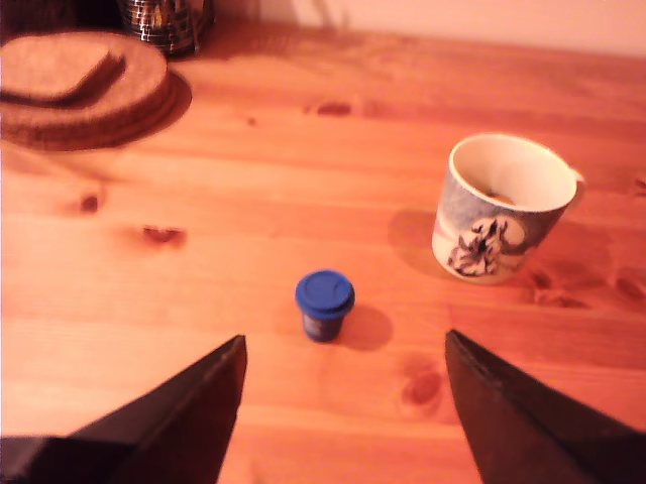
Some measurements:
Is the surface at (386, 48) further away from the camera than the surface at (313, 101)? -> Yes
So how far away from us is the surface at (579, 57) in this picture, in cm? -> It's about 63.3 cm away.
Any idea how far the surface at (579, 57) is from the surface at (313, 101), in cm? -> Around 39.8 cm, point to point.
